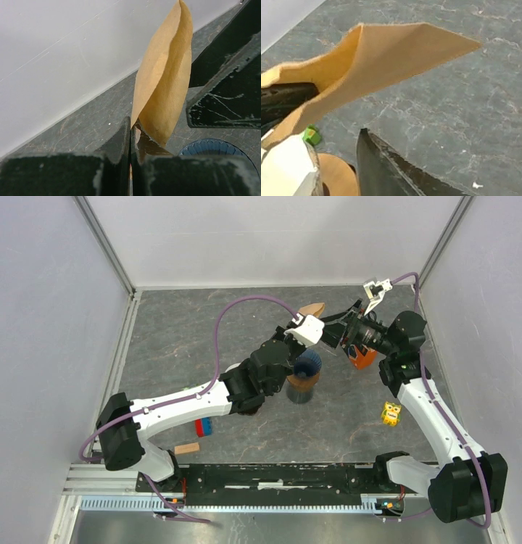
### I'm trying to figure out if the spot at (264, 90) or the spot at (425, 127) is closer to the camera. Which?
spot at (264, 90)

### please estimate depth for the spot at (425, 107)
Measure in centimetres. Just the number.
57.9

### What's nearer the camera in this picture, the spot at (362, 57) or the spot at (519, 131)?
spot at (362, 57)

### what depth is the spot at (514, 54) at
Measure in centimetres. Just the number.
58.3

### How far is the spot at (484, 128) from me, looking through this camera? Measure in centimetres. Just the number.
53.1

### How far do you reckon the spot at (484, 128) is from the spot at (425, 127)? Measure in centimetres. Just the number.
7.1

